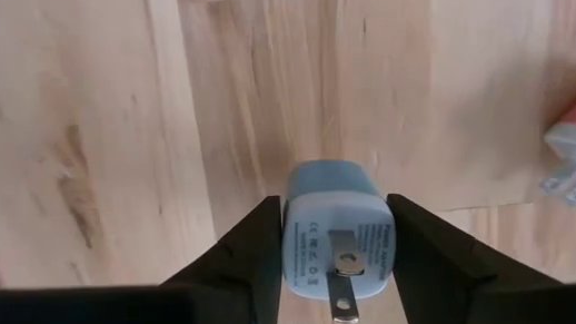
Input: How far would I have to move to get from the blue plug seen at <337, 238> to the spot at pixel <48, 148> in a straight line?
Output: They're about 11.8cm apart.
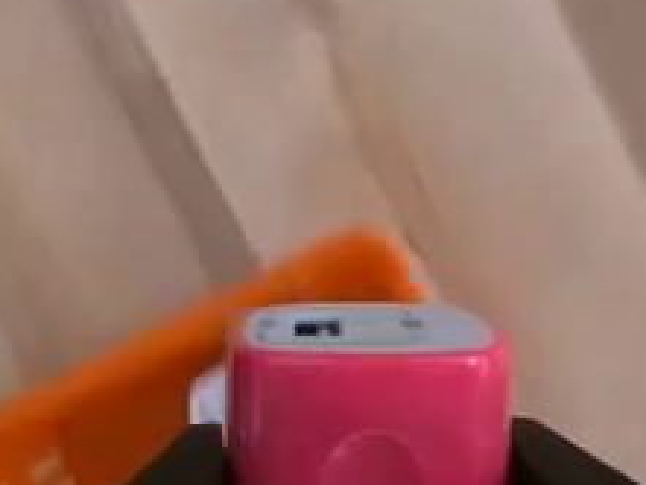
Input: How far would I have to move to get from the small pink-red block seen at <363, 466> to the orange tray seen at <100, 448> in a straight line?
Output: They're about 16.4cm apart.
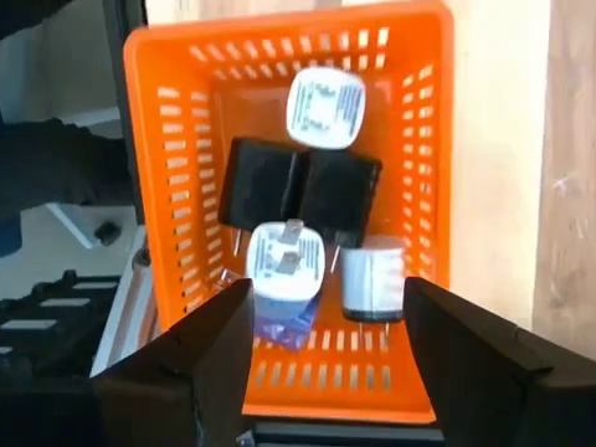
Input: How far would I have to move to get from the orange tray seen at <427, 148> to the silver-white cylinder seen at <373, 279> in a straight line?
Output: They're about 6.0cm apart.
